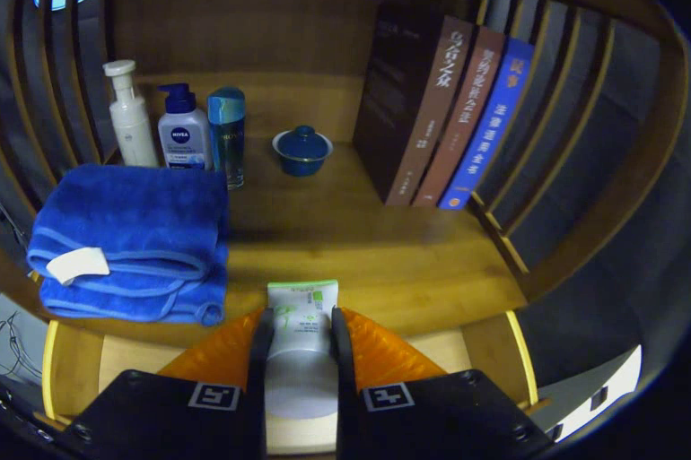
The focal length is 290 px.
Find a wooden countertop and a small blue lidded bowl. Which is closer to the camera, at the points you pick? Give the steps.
Wooden countertop: at (354, 256), depth ≈ 29.6 cm
Small blue lidded bowl: at (301, 150), depth ≈ 35.1 cm
Depths: 29.6 < 35.1
Answer: wooden countertop
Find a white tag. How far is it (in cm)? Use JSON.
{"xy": [78, 265], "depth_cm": 16.6}
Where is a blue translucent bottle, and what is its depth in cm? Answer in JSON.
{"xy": [228, 134], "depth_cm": 29.1}
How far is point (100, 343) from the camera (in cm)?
25.3
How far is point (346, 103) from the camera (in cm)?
41.8
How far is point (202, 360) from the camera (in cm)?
8.3
